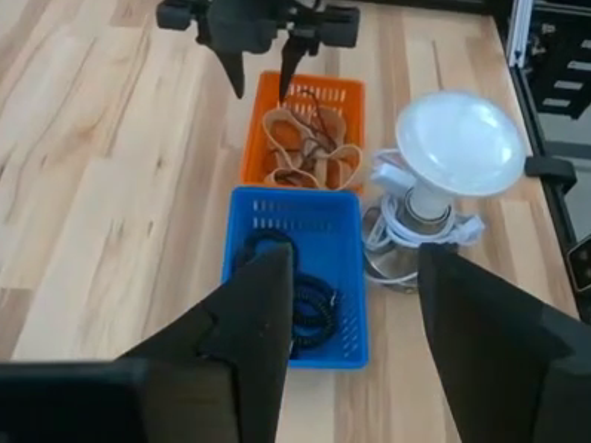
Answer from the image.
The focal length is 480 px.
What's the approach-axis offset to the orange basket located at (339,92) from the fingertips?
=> Something like 44.0 cm.
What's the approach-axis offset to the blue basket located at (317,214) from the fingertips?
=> Something like 31.8 cm.
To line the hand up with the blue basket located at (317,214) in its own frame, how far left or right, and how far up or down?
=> Move 1.2 cm left and 13.0 cm down.
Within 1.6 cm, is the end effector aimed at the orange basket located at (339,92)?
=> No.
